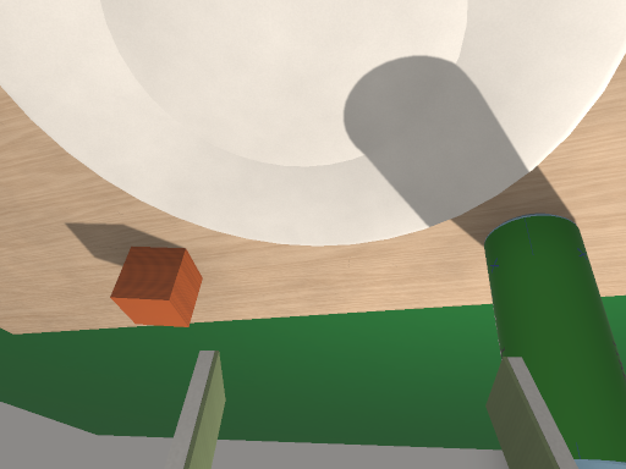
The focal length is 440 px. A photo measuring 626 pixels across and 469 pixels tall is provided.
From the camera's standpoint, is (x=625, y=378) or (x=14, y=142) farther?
(x=14, y=142)

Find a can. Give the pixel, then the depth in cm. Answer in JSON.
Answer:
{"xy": [560, 332], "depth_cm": 20.7}

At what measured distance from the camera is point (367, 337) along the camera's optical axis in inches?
88.17

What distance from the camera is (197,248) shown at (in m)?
0.32

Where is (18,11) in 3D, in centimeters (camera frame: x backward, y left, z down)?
(-17.0, 11.4, -8.6)

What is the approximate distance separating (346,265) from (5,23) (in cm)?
23.1

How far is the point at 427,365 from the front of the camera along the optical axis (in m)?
2.47

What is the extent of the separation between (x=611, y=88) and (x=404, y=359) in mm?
2396

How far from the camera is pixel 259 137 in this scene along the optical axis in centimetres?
22.2

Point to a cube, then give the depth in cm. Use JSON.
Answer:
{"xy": [158, 286], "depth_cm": 30.4}

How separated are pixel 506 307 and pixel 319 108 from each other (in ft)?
0.46

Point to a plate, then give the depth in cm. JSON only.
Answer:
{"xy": [309, 103], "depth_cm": 20.2}

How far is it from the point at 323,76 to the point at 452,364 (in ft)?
8.13

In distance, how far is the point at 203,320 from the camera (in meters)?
0.42

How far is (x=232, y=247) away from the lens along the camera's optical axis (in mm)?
314

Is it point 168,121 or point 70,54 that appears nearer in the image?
point 70,54

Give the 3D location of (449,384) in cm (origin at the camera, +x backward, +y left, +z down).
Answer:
(-267.3, -82.6, 90.8)

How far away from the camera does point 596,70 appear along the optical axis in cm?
16.1

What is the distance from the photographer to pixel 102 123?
214 mm

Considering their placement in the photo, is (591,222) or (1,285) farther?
(1,285)
